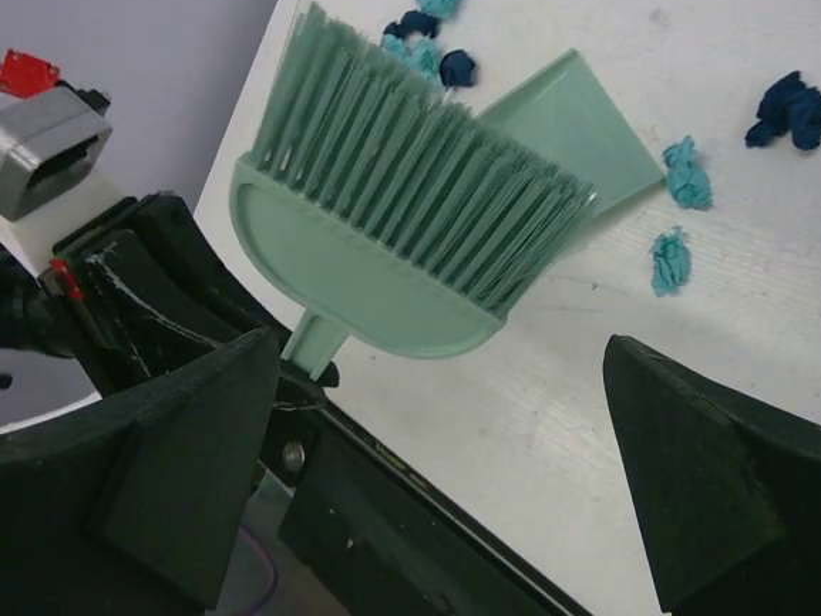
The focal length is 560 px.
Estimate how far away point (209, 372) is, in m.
0.109
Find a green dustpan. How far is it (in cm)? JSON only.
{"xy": [561, 114], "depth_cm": 48.0}
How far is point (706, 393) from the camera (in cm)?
9.9
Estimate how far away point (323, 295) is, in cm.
23.6
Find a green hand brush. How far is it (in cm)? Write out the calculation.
Pixel: (390, 214)
Opposite edges: (251, 150), (506, 317)
Span in pixels = √((506 − 251)² + (317 − 150)²) = 305 px
Physical span ≈ 11.4 cm
Distance from the camera = focal length × physical span ÷ span in pixels = 560 × 11.4 ÷ 305 = 20.9 cm
